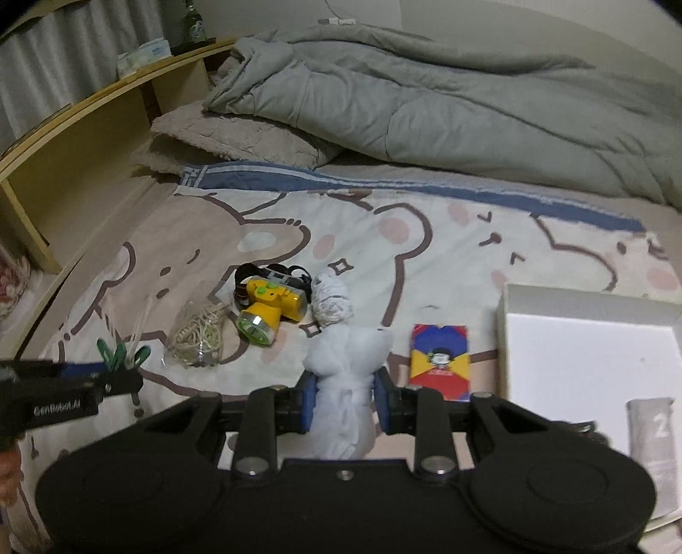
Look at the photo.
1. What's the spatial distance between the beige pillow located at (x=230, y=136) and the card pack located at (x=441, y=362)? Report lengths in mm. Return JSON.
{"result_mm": 587}
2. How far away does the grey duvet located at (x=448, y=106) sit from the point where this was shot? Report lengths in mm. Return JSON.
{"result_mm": 572}
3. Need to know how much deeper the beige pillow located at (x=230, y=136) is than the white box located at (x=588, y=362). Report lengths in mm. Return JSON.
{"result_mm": 286}
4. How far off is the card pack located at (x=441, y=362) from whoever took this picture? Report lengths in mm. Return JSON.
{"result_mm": 304}
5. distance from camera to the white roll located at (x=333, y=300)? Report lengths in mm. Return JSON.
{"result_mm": 349}
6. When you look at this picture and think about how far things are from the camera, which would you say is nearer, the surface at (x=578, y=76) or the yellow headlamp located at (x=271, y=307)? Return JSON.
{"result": "yellow headlamp located at (x=271, y=307)"}
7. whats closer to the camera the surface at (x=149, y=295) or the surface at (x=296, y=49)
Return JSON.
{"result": "surface at (x=149, y=295)"}
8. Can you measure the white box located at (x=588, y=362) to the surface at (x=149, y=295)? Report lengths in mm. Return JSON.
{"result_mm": 602}
